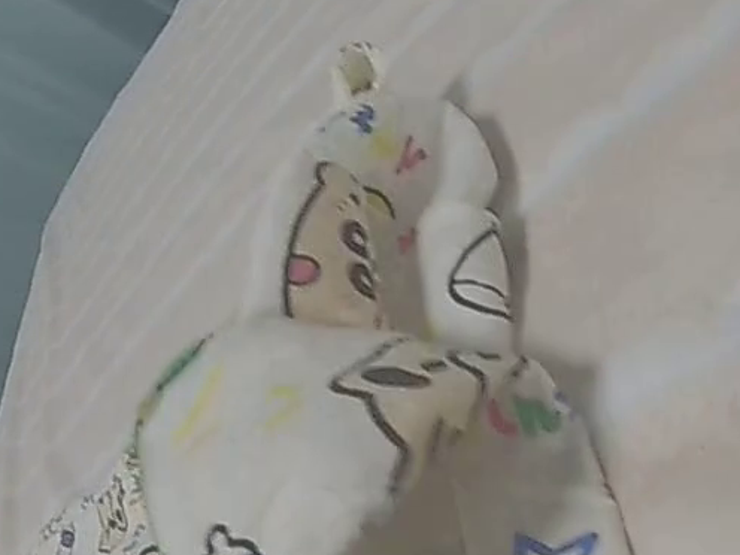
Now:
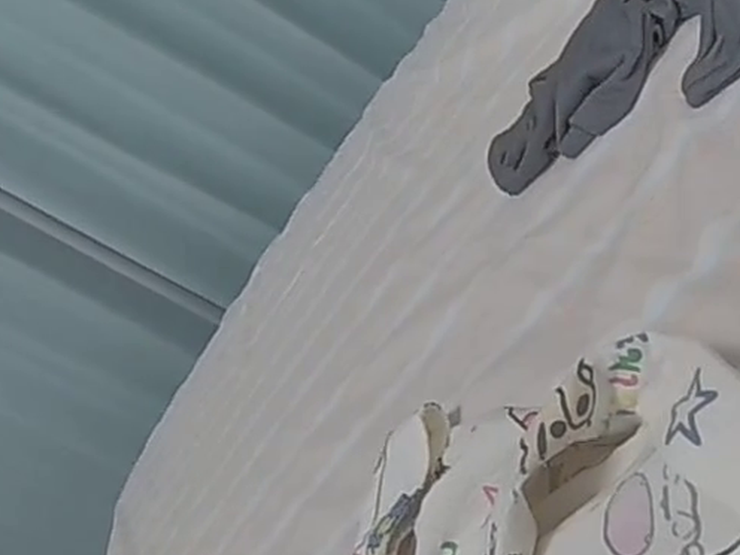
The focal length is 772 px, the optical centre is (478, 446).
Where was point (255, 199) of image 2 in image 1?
out of view
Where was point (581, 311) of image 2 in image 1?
out of view
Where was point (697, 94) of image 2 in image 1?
out of view
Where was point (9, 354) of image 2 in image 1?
out of view
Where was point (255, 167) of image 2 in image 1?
out of view
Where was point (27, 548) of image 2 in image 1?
out of view
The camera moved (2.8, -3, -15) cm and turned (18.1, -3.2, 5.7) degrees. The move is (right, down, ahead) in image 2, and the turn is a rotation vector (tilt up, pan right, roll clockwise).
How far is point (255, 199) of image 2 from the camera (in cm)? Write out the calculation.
Match in image 1: out of view, so can't triangulate
Depth by eye: about 145.0 cm
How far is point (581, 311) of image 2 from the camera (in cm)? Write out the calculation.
Match in image 1: out of view, so can't triangulate
Depth by eye: about 36.2 cm
